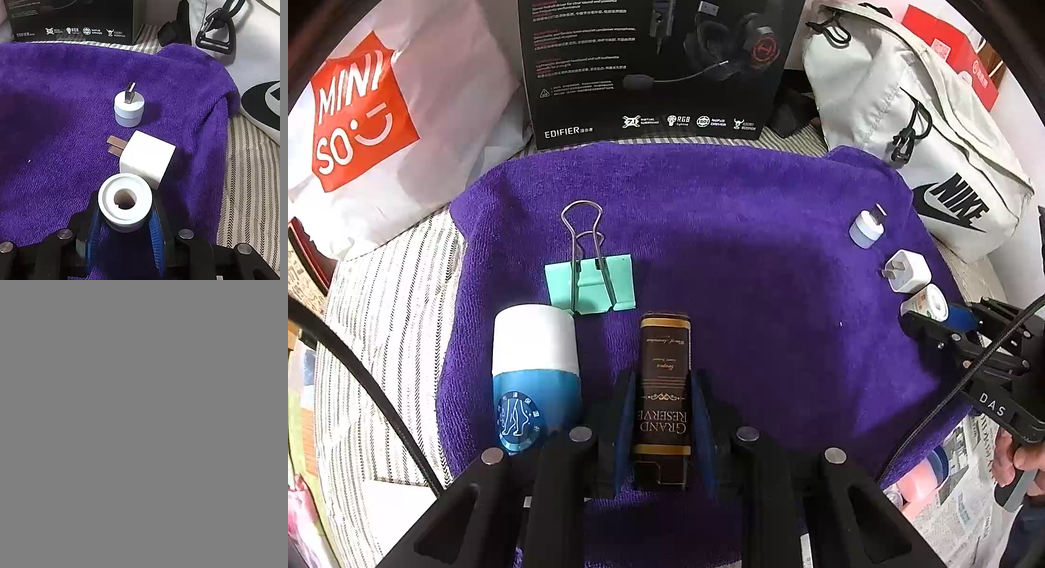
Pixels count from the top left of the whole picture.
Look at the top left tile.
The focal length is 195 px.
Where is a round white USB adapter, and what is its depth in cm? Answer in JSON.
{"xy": [129, 109], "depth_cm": 14.1}
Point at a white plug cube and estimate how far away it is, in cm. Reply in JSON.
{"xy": [148, 158], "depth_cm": 11.4}
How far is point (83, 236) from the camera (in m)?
0.07
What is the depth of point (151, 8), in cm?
26.4
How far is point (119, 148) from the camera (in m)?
0.15
